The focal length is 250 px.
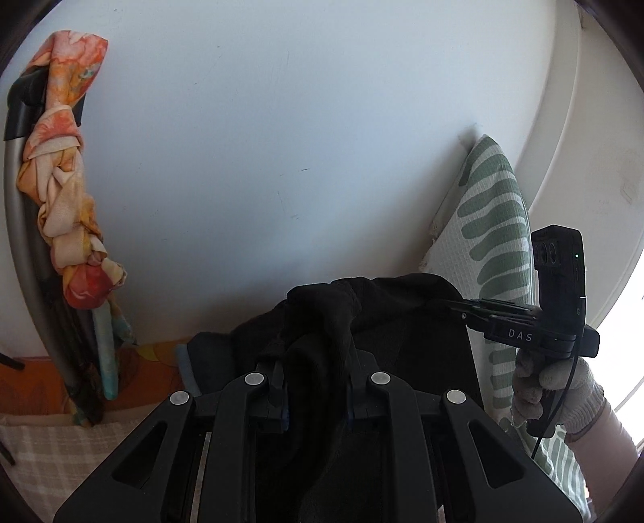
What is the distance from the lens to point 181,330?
268mm

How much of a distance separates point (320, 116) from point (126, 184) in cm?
17.9

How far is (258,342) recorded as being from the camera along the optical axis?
232mm

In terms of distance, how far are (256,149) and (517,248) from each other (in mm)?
429

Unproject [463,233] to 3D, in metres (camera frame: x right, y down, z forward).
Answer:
(0.252, -0.058, 0.374)

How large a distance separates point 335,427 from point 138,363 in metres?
0.27

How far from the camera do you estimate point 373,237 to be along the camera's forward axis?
380 millimetres

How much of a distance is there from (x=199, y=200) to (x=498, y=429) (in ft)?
0.78

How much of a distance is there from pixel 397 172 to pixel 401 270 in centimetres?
26.1

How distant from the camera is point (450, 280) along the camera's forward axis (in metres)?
0.40

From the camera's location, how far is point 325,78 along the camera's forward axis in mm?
175

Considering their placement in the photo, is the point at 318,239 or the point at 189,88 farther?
the point at 318,239

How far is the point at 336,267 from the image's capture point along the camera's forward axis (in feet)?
1.22

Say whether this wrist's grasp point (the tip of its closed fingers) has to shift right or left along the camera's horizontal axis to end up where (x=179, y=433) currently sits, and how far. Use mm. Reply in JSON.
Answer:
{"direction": "left", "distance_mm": 38}

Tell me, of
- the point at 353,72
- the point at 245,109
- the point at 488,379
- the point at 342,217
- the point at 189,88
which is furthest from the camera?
the point at 488,379

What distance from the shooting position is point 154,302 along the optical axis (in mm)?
221

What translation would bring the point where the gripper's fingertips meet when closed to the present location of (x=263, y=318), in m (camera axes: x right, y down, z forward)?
(-0.061, 0.022, 0.135)

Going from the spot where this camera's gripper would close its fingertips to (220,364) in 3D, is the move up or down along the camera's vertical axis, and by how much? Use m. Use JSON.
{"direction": "down", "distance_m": 0.058}

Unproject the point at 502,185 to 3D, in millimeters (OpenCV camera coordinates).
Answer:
(329, -147, 335)

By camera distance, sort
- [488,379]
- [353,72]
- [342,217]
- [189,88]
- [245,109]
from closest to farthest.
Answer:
[189,88], [245,109], [353,72], [342,217], [488,379]

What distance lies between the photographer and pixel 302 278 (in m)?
0.34

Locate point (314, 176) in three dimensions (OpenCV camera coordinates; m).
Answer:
(-0.004, -0.094, 0.246)

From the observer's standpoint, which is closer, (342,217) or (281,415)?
(281,415)

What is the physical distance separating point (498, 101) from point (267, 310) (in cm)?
62.7

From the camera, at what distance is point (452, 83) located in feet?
0.82

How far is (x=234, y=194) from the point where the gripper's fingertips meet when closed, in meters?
0.15

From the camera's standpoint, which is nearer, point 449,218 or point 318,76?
point 318,76
